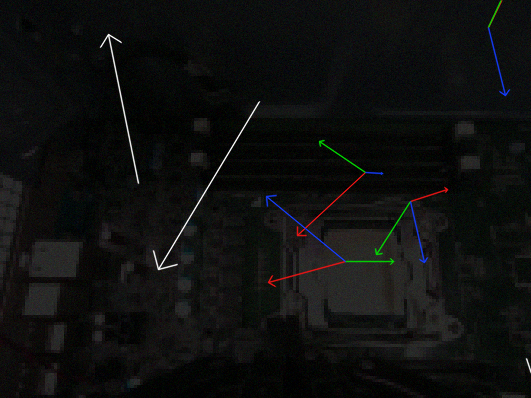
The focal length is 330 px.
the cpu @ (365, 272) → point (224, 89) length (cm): 12
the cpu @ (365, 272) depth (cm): 17
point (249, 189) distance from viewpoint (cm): 19
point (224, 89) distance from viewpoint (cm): 18
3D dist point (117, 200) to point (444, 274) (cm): 18
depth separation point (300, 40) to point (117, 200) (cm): 4
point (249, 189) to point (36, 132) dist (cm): 10
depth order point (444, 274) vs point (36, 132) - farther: point (444, 274)
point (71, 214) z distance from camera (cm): 18
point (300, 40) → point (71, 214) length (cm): 15
